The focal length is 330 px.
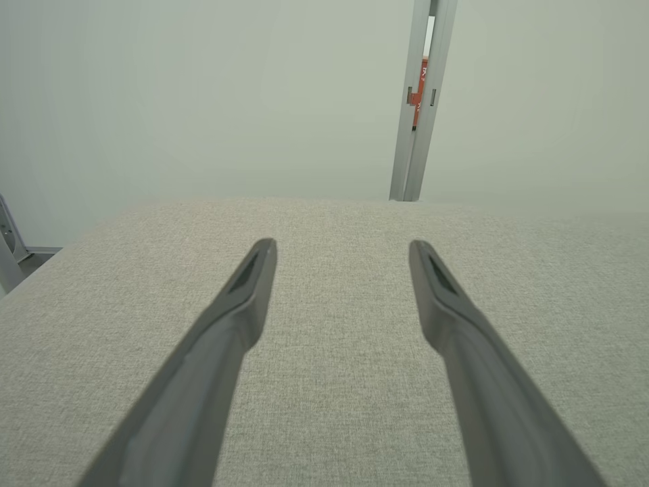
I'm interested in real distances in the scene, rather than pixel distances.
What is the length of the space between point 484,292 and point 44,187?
0.984 metres

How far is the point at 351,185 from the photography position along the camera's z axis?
0.795 metres

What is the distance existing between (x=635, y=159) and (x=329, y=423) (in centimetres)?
99.2

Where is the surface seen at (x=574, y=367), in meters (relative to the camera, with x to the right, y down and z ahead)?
(0.185, 0.092, 0.237)

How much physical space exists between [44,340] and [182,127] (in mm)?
583

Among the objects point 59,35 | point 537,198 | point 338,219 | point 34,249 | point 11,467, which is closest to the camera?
point 11,467

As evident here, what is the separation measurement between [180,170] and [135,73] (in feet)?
0.707

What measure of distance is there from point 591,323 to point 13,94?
1.059 m

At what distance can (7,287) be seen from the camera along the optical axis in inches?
26.57

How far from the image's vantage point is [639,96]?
26.81 inches

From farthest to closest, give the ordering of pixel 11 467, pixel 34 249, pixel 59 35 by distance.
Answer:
pixel 34 249 → pixel 59 35 → pixel 11 467

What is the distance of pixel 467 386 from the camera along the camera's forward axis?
2.61 inches

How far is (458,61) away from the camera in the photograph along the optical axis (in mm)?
654

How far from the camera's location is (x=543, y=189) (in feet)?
2.626

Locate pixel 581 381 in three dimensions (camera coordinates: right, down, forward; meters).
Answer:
(0.184, 0.099, 0.229)

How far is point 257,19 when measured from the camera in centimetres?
61.7

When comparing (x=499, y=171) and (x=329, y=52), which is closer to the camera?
(x=329, y=52)

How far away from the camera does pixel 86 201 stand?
2.678 feet

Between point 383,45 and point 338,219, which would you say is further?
point 383,45

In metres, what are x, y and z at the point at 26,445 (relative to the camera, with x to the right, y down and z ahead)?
(-0.174, 0.118, 0.188)

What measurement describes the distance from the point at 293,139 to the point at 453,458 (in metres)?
0.671

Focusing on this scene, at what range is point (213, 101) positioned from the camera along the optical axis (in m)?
0.697

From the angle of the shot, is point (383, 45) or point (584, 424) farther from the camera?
point (383, 45)
